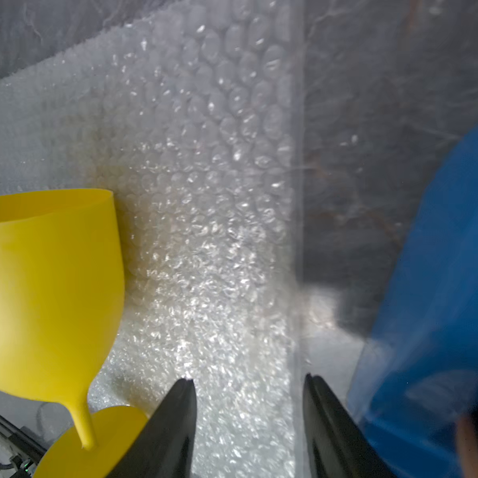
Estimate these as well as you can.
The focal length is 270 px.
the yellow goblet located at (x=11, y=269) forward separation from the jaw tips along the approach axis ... 0.026 meters
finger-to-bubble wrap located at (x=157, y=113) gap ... 0.120 meters
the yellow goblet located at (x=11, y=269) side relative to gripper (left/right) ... left
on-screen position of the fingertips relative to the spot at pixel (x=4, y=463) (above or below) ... above
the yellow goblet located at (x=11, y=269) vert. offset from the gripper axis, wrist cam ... up: 0.030 meters
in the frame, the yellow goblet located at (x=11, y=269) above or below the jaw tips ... above
